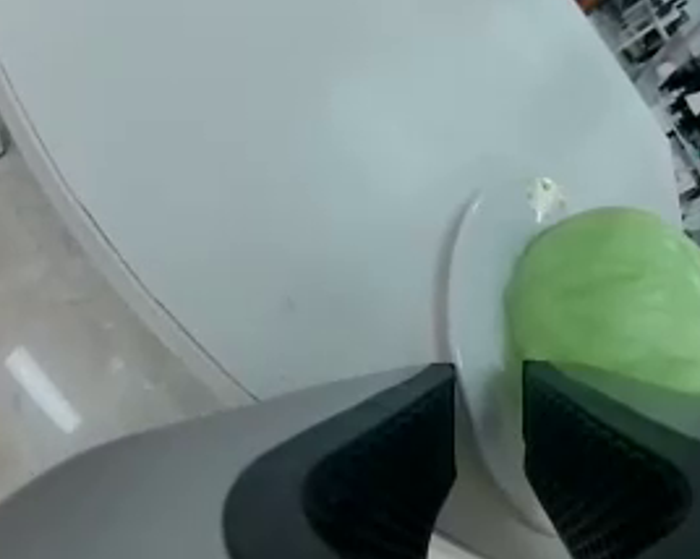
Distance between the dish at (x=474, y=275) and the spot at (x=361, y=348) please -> roughly 4.8 centimetres
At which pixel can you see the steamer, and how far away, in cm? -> I don't see the steamer anywhere in the frame.
